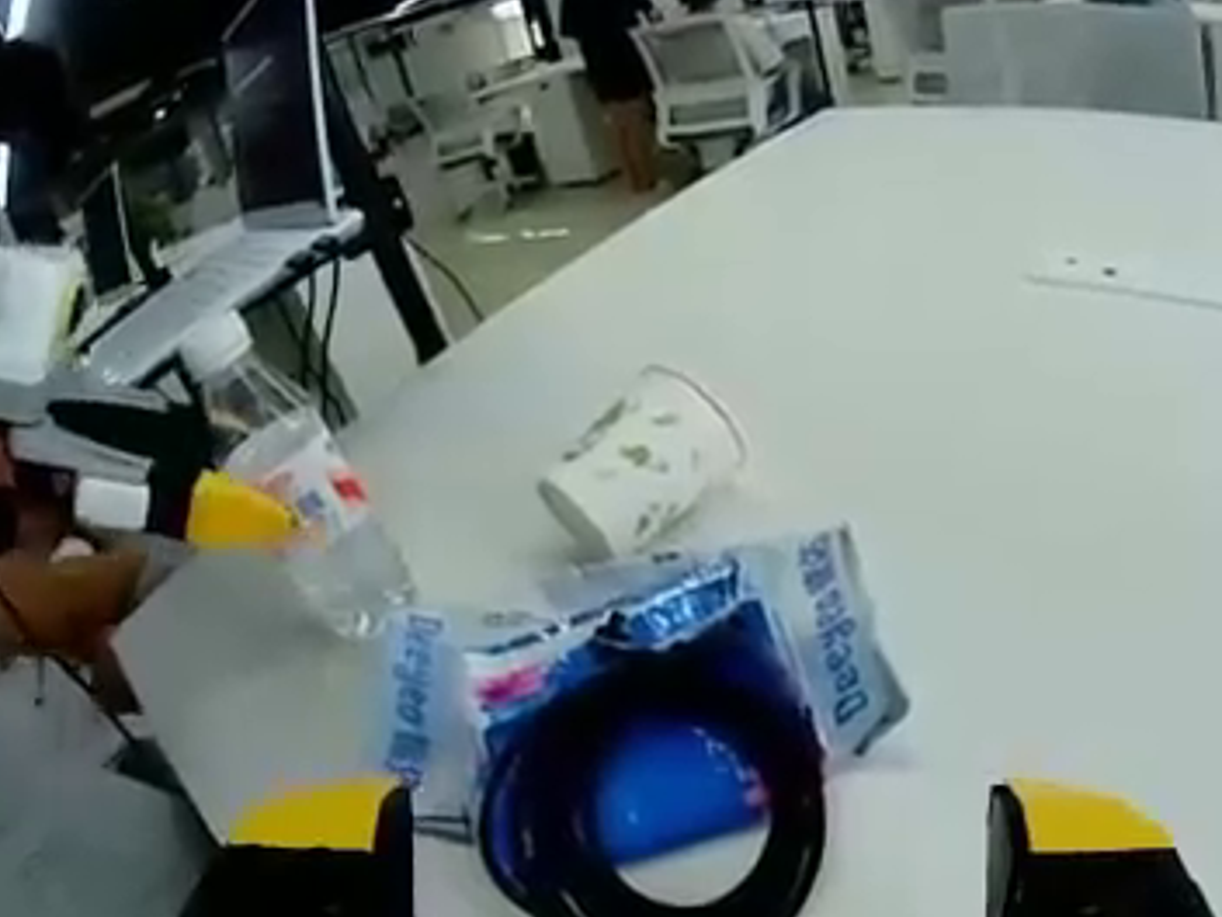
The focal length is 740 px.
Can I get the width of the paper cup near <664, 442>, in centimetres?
Maybe 5.9 centimetres.

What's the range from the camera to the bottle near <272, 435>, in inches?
I'd estimate 11.0 inches.

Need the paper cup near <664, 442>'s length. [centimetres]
Approximately 8.6 centimetres.

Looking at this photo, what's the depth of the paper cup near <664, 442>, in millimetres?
The paper cup near <664, 442> sits about 327 millimetres away.

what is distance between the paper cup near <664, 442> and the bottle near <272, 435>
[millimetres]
roughly 174 millimetres

